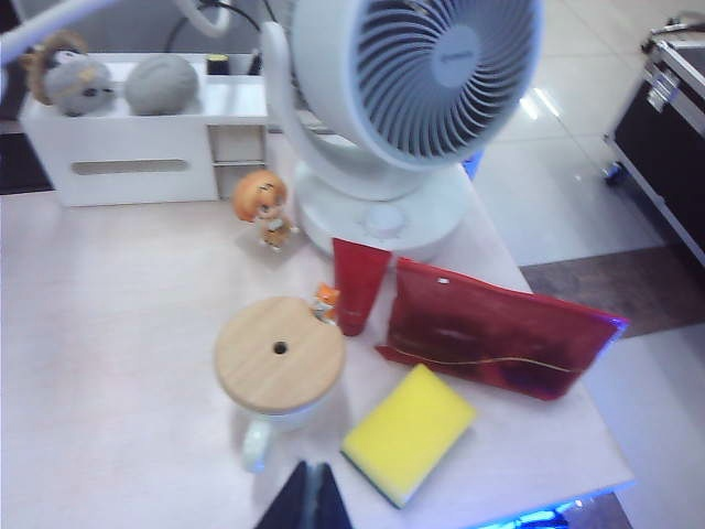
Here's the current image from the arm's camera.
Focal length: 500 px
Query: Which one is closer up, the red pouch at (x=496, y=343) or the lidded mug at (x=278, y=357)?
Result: the lidded mug
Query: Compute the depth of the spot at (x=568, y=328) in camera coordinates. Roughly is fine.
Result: 17 inches
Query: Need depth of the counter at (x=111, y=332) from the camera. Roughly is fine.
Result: 19 inches
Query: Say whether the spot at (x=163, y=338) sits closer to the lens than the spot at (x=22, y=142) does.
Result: yes
